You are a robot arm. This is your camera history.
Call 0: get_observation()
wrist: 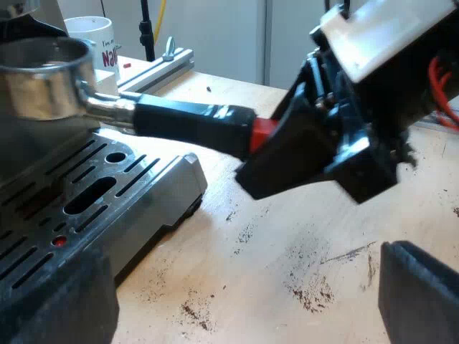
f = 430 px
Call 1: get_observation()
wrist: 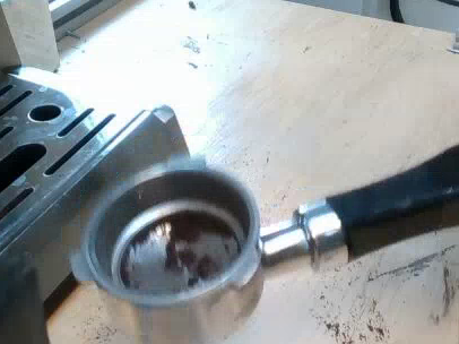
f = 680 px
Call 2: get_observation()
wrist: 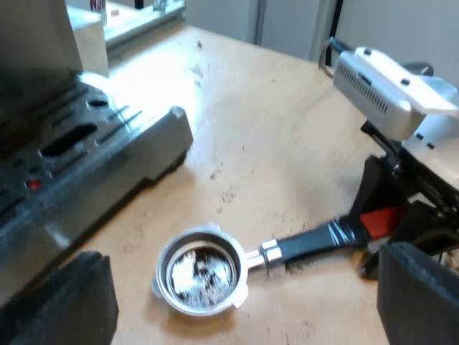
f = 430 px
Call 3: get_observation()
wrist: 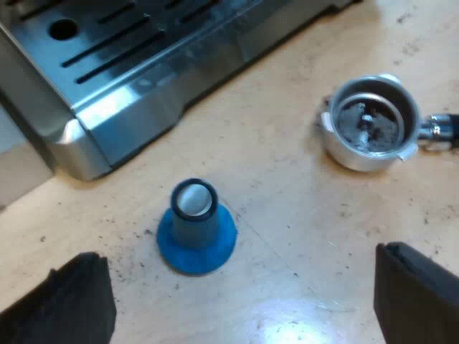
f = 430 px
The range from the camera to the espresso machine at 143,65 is 27.0 cm.
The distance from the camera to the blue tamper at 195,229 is 22.8 cm.
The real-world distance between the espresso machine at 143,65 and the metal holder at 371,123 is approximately 15.8 cm.
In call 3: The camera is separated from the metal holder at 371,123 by 30.3 cm.
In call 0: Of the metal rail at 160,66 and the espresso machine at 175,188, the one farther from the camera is the metal rail.
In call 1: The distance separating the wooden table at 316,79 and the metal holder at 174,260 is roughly 31.8 cm.
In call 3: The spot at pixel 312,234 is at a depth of 29.3 cm.
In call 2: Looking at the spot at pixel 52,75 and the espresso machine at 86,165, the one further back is the spot at pixel 52,75.
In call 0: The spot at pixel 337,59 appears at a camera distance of 20.5 cm.
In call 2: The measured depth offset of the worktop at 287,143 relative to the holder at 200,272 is 16.5 cm.
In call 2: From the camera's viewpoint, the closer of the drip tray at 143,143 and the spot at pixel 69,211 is the spot at pixel 69,211.
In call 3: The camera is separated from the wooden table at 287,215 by 29.7 cm.
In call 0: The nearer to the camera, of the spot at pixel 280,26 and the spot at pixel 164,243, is the spot at pixel 164,243.
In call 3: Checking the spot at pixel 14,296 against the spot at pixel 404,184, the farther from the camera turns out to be the spot at pixel 404,184.
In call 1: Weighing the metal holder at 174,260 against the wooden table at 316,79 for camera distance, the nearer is the metal holder.
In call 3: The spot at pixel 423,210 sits 30.6 cm from the camera.
